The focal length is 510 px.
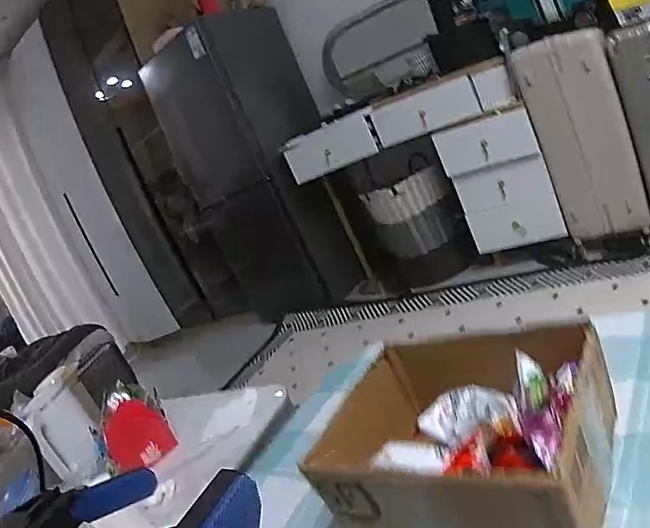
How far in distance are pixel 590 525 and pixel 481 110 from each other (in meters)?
1.590

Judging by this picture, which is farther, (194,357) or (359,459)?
(194,357)

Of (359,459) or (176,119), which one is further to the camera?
(176,119)

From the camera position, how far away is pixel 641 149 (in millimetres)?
1356

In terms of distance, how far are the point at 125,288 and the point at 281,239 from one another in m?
1.599

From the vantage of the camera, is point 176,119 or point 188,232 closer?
point 176,119

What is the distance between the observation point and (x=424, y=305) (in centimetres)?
191.4

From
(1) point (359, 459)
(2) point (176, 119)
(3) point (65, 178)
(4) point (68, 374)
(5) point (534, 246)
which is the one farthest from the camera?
(3) point (65, 178)

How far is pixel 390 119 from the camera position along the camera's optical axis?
1.803m

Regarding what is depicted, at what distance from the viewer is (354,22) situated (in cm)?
222.3

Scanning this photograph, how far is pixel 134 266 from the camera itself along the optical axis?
10.512 feet

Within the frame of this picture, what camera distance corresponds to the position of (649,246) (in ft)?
4.754

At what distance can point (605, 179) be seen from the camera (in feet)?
4.827

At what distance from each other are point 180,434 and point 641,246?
1.496 meters

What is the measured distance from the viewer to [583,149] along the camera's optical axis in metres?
1.473

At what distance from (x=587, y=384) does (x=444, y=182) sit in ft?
5.806

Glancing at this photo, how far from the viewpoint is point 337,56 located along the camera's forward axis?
2.351 m

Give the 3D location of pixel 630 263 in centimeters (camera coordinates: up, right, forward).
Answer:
(2.3, 96.7, 143.0)

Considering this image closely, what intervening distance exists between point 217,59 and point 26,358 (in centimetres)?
144.3

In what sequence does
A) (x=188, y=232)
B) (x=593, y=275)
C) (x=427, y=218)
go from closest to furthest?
(x=593, y=275) → (x=427, y=218) → (x=188, y=232)

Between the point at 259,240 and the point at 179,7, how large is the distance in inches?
55.68

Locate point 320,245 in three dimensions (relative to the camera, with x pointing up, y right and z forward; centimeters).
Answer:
(8.4, -2.0, 232.1)

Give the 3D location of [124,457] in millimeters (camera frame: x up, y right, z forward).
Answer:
(-345, -408, 887)
